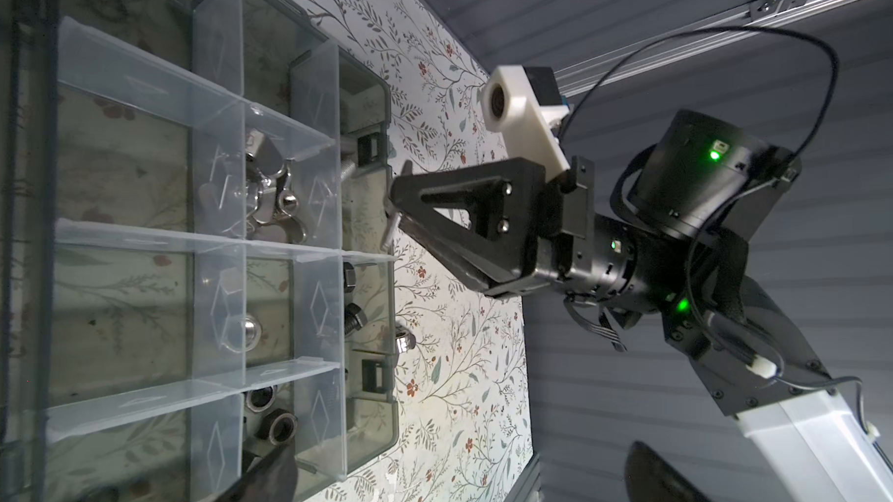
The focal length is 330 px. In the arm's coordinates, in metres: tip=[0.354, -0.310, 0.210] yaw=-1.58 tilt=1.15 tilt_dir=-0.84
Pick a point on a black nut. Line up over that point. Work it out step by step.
Black nut: at (356, 318)
Spot straight below the gripper: (167, 407)
Error right in the image: about 0.115 m
Error up in the image: about 0.053 m
Image right, in the arm's axes = (cos(yaw), sin(yaw)) = (cos(-1.58), sin(-1.58)) = (-0.009, -1.000)
Image up, in the arm's axes = (-sin(yaw), cos(yaw)) = (1.000, -0.009)
Move = error right * image right + error up * image up = 0.115 * (-0.009, -1.000) + 0.053 * (1.000, -0.009) = (0.052, -0.115) m
Target = tip + move = (0.354, -0.310) + (0.052, -0.115) = (0.406, -0.425) m
Length of the move = sqrt(0.052^2 + (-0.115)^2) = 0.126 m
Lined up to begin with (within 0.02 m)? 0.126 >= 0.02, so no
